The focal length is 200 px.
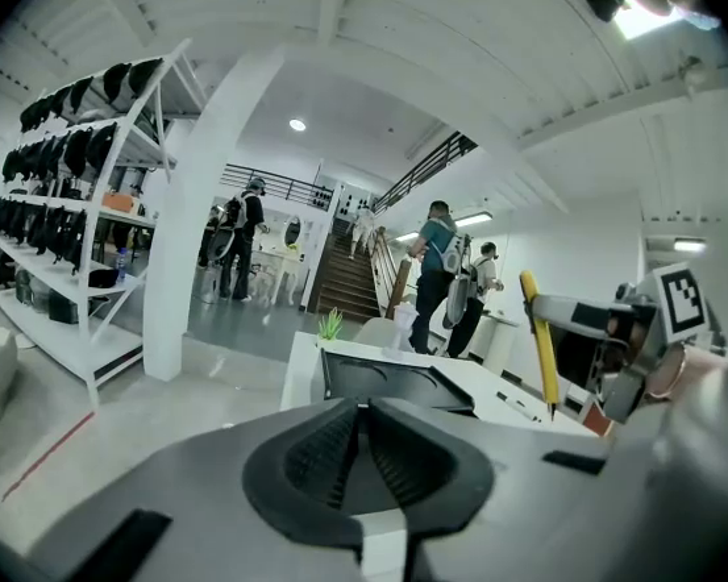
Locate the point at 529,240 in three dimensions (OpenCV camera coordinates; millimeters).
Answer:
(2537, -803, 2502)

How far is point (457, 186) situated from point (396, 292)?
2.02 m

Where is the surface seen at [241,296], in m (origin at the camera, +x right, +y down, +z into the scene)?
(-1.771, 0.074, 2.611)

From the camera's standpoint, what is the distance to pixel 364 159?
6.89 m

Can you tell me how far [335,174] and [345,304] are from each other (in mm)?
6678

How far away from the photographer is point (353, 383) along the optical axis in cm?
26.8

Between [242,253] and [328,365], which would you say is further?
[242,253]

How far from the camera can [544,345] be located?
15.9cm

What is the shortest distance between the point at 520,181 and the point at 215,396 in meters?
4.04

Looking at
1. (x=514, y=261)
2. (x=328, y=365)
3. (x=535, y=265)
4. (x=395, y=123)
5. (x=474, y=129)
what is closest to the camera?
(x=328, y=365)

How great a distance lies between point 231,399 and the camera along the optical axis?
1.13 metres

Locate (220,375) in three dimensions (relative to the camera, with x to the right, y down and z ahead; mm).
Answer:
(-1092, 637, 1240)

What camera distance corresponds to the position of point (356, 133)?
19.294 feet

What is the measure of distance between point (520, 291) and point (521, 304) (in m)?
0.20

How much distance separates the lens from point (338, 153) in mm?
6760

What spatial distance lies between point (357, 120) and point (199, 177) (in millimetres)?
6415

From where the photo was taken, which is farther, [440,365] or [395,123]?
[395,123]

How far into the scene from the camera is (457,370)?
2.217 feet

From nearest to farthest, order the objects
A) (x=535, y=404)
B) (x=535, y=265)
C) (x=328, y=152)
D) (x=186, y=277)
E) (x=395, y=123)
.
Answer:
1. (x=535, y=404)
2. (x=186, y=277)
3. (x=535, y=265)
4. (x=395, y=123)
5. (x=328, y=152)

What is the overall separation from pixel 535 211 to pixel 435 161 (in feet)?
7.72

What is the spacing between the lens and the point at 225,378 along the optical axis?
125.4 cm

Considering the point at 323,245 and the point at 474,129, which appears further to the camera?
the point at 323,245

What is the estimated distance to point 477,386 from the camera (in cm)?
55.7
